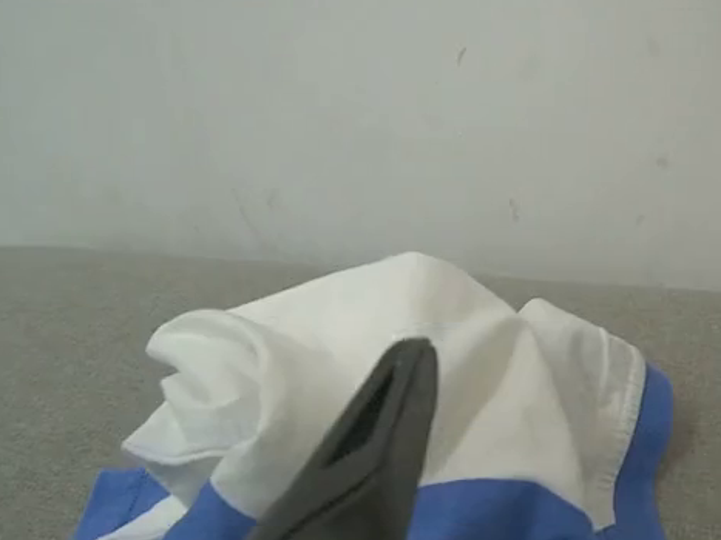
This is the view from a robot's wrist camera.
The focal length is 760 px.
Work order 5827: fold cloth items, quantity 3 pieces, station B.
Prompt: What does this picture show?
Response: A crumpled white cloth with blue edging lies on a grey surface in front of a pale wall, with a dark gripper finger reaching over it.

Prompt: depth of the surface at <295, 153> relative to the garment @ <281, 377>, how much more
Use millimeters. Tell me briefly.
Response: Looks like 453mm.

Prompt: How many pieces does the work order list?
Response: 3 pieces

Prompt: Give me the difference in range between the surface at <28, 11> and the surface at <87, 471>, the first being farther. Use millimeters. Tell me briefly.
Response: My estimate is 365mm.

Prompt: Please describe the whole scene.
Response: A white piece of fabric with blue borders is bunched up on a plain grey surface. Behind it is a pale wall with a few scuffs and marks. A dark gripper finger points up from the bottom of the view, in front of the fabric.

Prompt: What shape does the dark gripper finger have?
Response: Long and tapered, with a narrow tip

